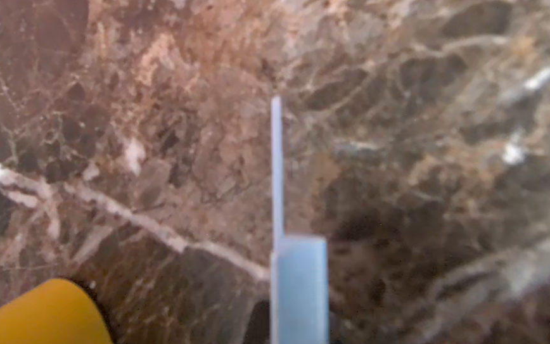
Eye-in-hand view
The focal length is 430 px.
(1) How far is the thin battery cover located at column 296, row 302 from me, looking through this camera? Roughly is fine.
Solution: about 8 cm
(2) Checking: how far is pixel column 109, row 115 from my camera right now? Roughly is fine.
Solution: about 12 cm
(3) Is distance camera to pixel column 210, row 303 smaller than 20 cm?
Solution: yes
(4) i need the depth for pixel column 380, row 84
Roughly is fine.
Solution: about 8 cm
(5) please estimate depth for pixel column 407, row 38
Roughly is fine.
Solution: about 8 cm
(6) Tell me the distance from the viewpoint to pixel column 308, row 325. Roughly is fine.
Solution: about 8 cm
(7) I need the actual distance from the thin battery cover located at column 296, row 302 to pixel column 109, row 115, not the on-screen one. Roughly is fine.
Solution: about 7 cm
